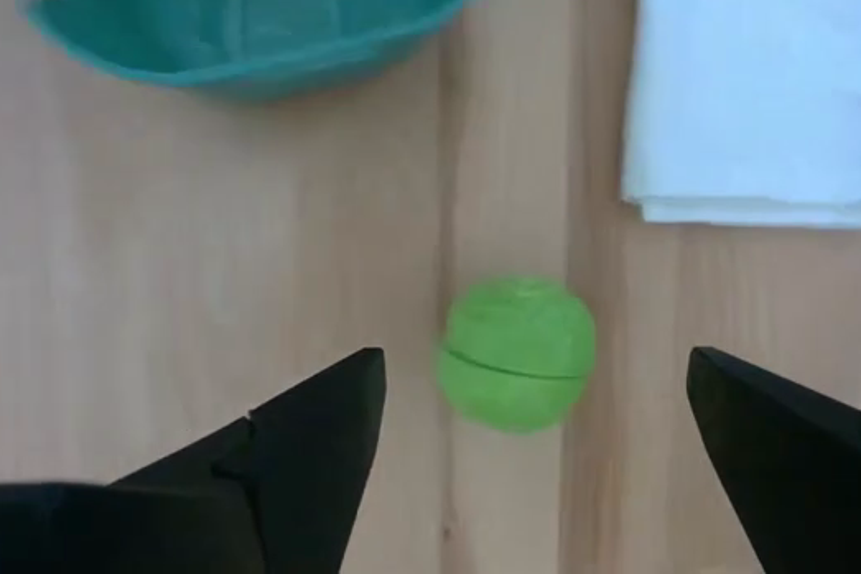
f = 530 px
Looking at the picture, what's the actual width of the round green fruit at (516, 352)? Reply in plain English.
The estimated width of the round green fruit at (516, 352) is 1.9 in.

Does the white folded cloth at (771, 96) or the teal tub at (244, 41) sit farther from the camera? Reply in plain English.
Of the white folded cloth at (771, 96) and the teal tub at (244, 41), the camera is farther from the white folded cloth.

